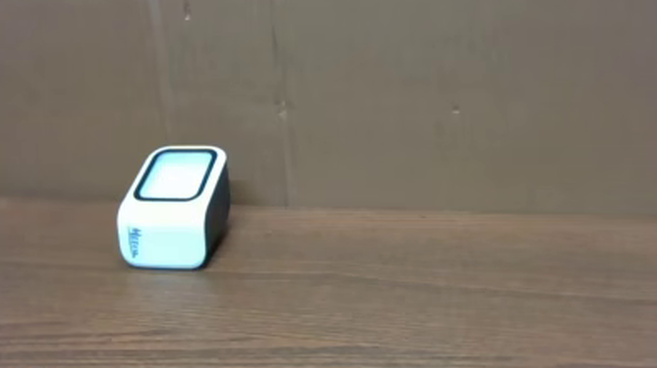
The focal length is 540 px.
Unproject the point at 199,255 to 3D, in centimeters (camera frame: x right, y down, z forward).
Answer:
(-12.5, 7.0, 51.7)

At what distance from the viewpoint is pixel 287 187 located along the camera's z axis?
661 millimetres

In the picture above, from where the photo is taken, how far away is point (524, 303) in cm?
45.0

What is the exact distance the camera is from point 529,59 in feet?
1.847

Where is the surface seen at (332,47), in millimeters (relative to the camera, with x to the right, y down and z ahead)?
(4, -147, 594)

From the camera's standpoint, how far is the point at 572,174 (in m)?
0.595

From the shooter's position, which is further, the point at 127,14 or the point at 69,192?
the point at 69,192

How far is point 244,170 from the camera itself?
2.180 feet

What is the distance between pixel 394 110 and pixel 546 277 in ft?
0.781

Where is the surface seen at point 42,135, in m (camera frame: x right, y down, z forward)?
(-0.377, -0.063, 0.707)

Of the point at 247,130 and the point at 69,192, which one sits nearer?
the point at 247,130

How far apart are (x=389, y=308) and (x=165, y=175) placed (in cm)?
26.9

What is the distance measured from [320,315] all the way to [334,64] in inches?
11.27

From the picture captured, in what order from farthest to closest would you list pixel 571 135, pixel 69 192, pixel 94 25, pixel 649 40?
pixel 69 192 > pixel 94 25 > pixel 571 135 > pixel 649 40

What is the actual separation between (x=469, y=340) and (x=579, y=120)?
0.966 ft

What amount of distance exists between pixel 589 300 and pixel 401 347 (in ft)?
0.567

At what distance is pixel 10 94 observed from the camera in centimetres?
69.5

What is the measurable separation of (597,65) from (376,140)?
238mm

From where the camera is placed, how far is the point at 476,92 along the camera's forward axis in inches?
22.97

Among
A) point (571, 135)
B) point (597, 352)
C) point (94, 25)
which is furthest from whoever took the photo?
point (94, 25)

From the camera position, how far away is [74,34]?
64.7cm

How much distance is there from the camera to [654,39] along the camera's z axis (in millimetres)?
536

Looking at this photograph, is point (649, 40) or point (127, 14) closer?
point (649, 40)
